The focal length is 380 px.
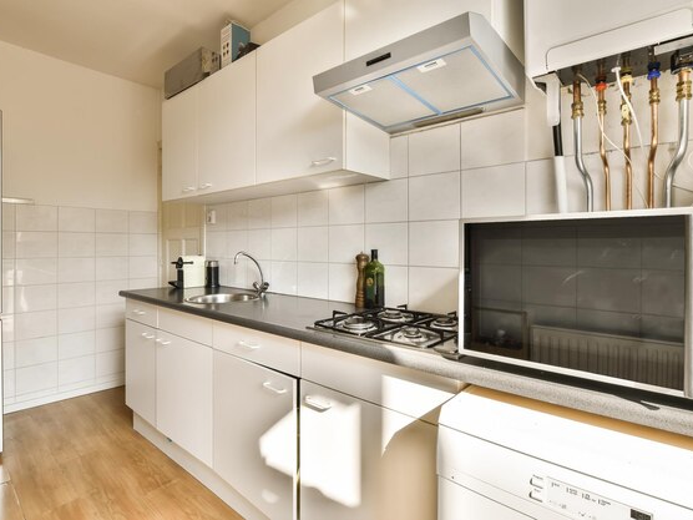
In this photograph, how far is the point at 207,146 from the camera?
2117mm

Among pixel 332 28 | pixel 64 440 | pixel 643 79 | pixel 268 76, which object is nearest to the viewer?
pixel 643 79

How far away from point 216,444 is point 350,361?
0.92 meters

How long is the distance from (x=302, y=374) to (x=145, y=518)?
1036 millimetres

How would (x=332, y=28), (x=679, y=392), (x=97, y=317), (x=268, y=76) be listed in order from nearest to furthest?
1. (x=679, y=392)
2. (x=332, y=28)
3. (x=268, y=76)
4. (x=97, y=317)

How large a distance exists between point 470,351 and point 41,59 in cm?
349

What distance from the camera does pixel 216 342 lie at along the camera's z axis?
5.38 feet

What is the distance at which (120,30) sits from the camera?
240cm

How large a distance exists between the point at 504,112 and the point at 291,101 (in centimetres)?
88

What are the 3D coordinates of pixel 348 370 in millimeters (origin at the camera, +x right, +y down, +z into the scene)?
(6, 341, 1154)

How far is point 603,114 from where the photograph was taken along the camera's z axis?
108 centimetres

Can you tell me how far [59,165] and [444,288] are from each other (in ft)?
9.74

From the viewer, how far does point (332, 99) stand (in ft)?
4.31

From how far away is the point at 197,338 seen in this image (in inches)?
68.7

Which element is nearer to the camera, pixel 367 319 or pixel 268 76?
pixel 367 319

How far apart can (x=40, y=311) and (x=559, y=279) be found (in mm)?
3322

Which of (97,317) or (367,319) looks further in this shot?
(97,317)

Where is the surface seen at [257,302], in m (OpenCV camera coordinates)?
(-0.45, 0.22, 1.93)

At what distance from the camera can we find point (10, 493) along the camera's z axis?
177 centimetres

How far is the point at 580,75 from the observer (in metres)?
1.07

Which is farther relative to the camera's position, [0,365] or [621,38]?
[0,365]

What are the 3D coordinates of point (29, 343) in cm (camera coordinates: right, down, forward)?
(-225, 59, 271)

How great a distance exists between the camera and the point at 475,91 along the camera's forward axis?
122 cm
